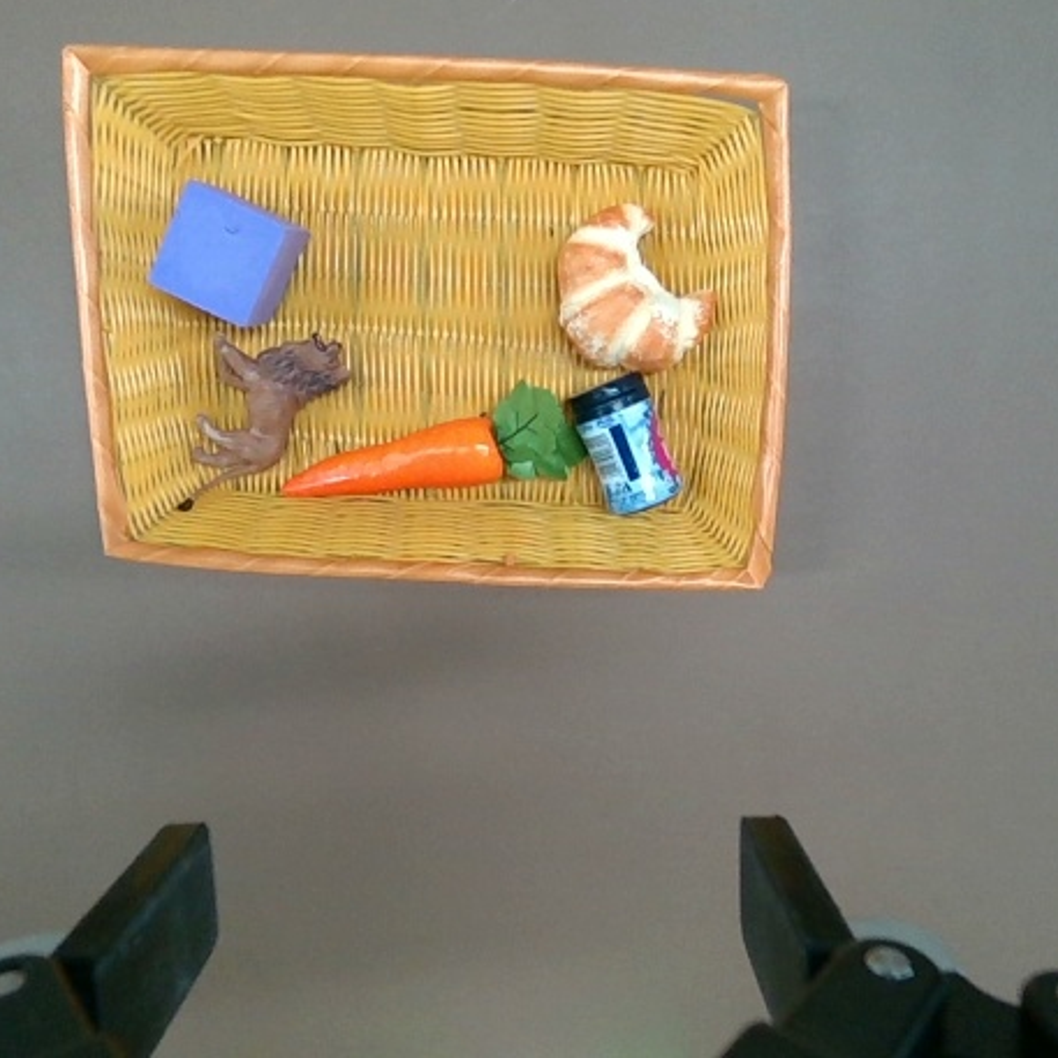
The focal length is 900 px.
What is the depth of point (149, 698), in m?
0.596
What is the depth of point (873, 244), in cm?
54.6
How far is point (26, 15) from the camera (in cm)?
53.1
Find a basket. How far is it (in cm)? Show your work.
Position in the image: (438, 179)
Endpoints: (80, 307), (785, 332)
Apparent size = √((785 − 80)² + (332 − 307)²) = 705 px
Physical size ≈ 38.8 cm
Depth = focal length × physical size / apparent size = 900 × 38.8 / 705 = 49.5 cm
